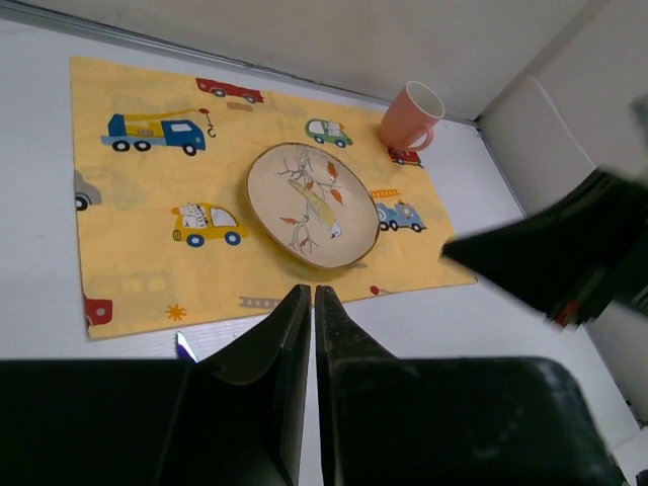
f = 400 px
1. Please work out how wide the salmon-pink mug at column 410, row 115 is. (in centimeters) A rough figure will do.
8
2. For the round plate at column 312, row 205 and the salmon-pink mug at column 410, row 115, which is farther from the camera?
salmon-pink mug
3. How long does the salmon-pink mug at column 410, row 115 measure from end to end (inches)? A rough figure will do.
5
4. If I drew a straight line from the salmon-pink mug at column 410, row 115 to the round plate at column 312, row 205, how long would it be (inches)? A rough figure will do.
10
